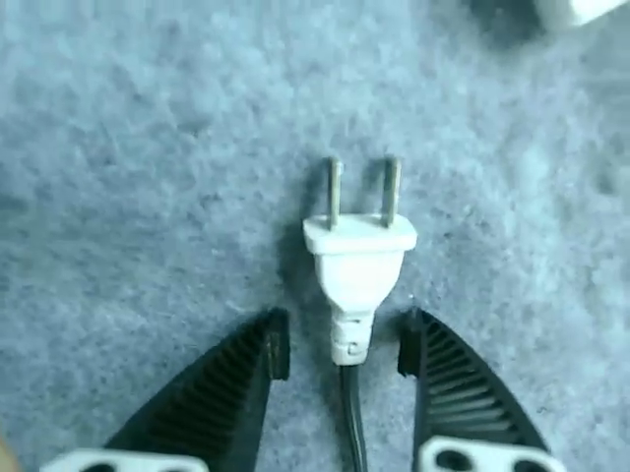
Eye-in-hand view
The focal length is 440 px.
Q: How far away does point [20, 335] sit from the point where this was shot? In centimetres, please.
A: 12.8
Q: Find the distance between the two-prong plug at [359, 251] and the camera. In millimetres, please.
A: 117
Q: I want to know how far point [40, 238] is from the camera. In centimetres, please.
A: 12.2
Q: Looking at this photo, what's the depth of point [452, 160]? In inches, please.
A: 5.1
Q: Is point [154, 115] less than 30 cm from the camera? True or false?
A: true
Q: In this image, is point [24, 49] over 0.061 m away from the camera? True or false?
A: true
